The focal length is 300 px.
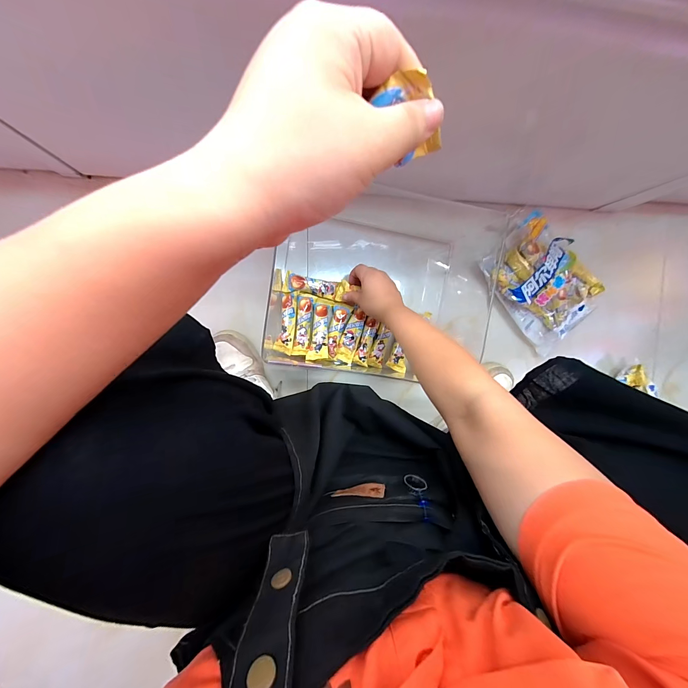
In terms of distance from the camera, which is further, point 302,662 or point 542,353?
point 542,353

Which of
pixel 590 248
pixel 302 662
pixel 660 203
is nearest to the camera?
pixel 302 662

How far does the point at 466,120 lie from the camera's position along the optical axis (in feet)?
2.038

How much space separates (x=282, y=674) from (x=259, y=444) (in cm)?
15.1

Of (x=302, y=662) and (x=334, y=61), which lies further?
(x=302, y=662)

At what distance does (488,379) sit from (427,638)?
0.699 ft

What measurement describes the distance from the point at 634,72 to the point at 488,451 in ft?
2.073

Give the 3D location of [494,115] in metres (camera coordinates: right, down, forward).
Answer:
(0.301, -0.457, 0.593)

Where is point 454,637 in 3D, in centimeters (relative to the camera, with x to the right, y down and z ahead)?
(6.5, 17.1, 17.3)

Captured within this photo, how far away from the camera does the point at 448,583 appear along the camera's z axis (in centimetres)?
21.3

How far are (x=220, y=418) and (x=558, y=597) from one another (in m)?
0.265

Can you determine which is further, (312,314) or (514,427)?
(312,314)

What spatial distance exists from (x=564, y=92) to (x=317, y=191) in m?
0.687

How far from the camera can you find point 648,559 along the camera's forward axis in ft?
0.545

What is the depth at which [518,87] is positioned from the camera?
551 mm

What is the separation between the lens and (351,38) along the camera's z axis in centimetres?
10.5

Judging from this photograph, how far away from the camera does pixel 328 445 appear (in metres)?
0.350

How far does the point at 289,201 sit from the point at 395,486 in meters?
0.319

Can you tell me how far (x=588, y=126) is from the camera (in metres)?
0.528

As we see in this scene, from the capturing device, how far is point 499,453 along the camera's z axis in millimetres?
254

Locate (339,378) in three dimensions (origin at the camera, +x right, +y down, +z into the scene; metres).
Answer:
(-0.008, 0.066, 0.570)

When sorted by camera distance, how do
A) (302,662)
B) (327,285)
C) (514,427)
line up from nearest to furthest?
(302,662) → (514,427) → (327,285)

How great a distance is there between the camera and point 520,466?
0.776 feet
